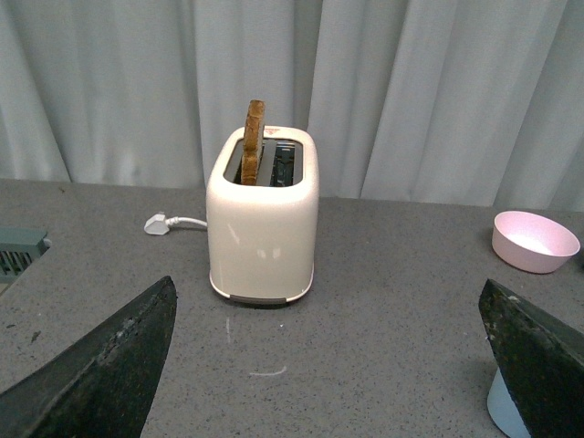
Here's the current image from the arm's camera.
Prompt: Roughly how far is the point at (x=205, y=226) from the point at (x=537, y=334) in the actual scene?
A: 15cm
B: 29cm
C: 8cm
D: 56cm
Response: D

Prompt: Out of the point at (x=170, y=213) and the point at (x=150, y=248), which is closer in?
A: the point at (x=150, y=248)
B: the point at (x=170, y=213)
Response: A

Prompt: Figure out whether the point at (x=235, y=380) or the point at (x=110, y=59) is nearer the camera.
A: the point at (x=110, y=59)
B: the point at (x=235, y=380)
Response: B

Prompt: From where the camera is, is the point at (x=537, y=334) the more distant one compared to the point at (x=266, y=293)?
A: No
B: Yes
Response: A

